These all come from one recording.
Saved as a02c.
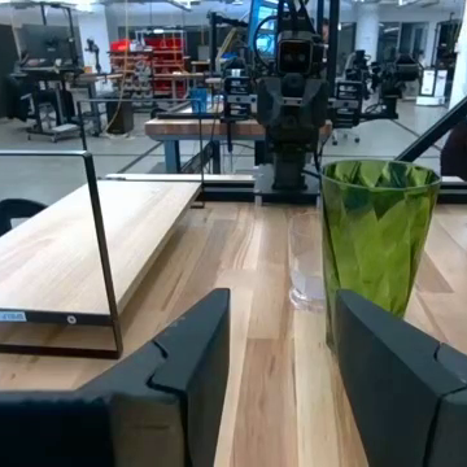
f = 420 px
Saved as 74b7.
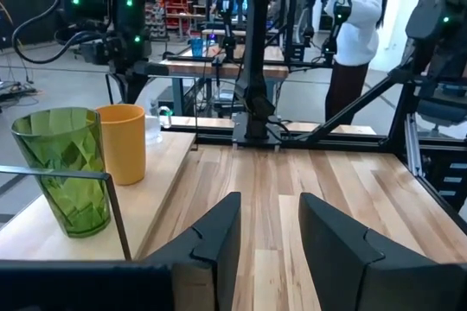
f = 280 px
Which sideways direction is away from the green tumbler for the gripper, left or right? right
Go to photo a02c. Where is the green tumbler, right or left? right
